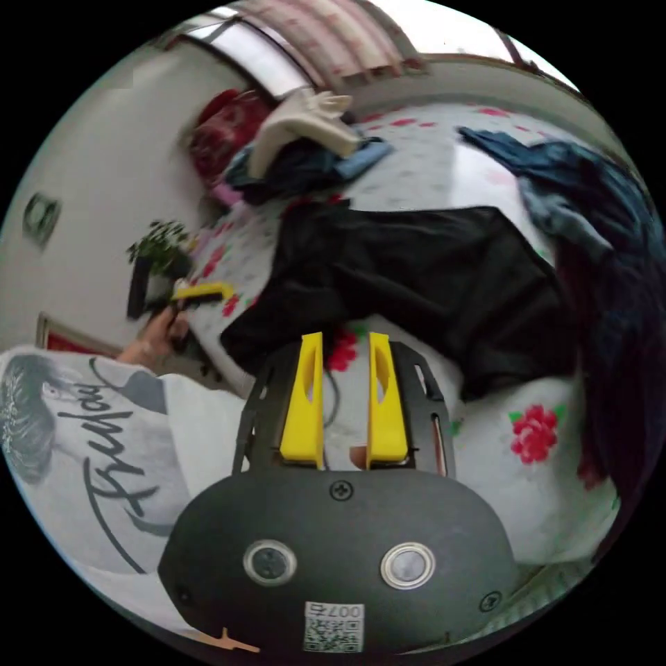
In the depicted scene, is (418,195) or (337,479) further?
(418,195)

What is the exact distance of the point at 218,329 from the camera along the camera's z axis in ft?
1.717

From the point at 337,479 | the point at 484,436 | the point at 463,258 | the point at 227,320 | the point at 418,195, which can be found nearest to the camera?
the point at 337,479

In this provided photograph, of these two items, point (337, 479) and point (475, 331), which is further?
point (475, 331)

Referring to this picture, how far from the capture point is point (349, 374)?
270mm

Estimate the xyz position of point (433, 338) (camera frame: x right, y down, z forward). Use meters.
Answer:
(0.128, -0.003, 0.234)

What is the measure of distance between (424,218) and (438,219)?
0.081 ft

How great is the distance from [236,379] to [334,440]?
253 millimetres

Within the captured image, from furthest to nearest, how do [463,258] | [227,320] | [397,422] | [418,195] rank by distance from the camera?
[227,320]
[418,195]
[463,258]
[397,422]

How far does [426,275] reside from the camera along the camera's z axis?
252 mm

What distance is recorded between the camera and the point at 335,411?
26.0cm

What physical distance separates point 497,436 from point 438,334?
0.146 meters

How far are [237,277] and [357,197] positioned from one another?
1.439ft

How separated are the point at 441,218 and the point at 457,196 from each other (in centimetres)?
9.1

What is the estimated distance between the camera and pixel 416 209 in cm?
31.8

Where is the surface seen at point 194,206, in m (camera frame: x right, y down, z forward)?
(-1.122, -1.072, 1.088)

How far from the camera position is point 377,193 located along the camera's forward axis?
389mm

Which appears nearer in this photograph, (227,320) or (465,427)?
(465,427)

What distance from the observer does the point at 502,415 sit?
168 millimetres

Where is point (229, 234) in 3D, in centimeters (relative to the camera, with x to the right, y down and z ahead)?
(-53.1, -53.9, 81.5)

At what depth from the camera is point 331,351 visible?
294 millimetres

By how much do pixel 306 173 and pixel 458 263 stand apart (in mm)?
479

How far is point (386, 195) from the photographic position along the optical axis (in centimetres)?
37.2
